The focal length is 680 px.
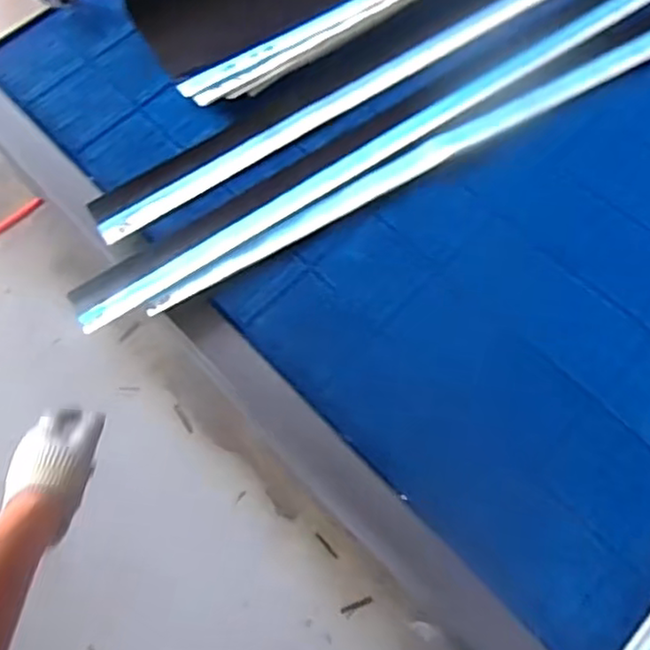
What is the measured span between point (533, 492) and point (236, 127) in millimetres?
505

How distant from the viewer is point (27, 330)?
53.21 inches

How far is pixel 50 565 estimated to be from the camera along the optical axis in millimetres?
1231

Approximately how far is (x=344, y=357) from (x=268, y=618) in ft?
2.459

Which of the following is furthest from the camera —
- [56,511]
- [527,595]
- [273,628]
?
[273,628]

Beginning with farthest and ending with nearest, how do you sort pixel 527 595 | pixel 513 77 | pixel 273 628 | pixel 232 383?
pixel 273 628 > pixel 513 77 > pixel 232 383 > pixel 527 595

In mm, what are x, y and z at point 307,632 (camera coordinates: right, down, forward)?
(-33, 536, 1244)

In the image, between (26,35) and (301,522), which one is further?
(301,522)

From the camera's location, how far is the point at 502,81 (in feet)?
2.653

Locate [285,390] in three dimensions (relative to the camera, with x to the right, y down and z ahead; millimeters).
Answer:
(-41, 65, 695)

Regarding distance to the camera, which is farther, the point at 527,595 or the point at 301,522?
the point at 301,522

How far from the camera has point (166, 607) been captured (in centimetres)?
125.5

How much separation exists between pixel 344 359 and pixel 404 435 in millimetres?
94

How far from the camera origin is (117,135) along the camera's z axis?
771 mm

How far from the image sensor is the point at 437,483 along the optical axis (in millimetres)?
682

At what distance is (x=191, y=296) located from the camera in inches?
27.89

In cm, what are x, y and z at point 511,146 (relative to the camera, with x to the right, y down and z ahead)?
(21.5, -20.7, 77.9)

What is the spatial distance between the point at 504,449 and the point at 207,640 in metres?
0.797

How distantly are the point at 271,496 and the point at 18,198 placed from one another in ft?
2.878

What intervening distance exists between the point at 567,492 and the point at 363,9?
0.616 meters

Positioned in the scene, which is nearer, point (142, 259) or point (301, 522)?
point (142, 259)

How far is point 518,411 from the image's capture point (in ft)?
2.276

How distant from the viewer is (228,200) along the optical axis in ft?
2.447
